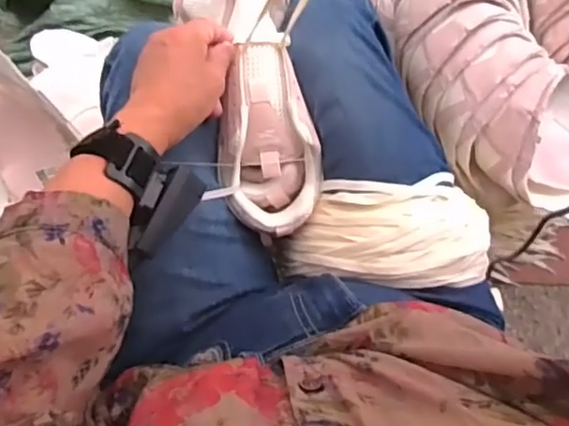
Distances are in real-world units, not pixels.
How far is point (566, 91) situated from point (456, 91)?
0.497ft

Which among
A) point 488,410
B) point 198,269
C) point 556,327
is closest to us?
point 488,410

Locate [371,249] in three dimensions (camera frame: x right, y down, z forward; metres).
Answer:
(0.073, 0.030, 0.485)

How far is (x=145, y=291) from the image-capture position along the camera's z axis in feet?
1.575

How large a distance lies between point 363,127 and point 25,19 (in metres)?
0.628

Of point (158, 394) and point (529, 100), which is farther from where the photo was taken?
point (529, 100)

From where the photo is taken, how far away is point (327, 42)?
0.491 m

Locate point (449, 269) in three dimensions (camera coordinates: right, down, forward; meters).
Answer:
(0.139, 0.047, 0.483)

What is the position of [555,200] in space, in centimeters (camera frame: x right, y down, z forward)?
(36.7, -1.6, 76.6)

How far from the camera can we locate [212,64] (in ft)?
1.471

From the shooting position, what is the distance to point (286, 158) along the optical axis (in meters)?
0.507

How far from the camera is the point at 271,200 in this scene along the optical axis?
528 millimetres

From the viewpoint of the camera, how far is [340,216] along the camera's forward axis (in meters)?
0.497

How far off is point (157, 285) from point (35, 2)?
58.5 centimetres

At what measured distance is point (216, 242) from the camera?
49.7cm

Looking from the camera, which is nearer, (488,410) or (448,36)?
(488,410)

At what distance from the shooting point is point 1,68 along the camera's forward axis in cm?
47.7

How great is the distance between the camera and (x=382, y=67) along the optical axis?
516 millimetres

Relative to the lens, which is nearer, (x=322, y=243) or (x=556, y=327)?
(x=322, y=243)

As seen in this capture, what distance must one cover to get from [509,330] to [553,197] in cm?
30.2

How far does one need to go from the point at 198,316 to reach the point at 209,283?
1.14 inches

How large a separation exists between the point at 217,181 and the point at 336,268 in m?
0.127

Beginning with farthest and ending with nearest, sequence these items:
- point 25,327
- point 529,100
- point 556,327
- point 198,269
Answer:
1. point 556,327
2. point 529,100
3. point 198,269
4. point 25,327
